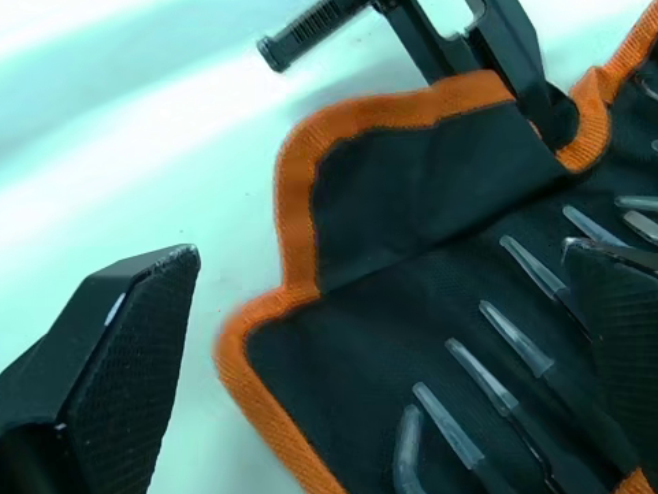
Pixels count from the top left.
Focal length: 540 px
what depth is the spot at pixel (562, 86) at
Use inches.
7.4 in
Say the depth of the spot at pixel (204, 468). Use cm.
12.9 cm
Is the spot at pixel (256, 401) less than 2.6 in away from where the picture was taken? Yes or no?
no
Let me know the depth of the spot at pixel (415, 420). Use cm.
12.9 cm
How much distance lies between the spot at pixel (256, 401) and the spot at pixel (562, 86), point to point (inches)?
5.9 in
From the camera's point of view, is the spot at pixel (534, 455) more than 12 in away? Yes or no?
no
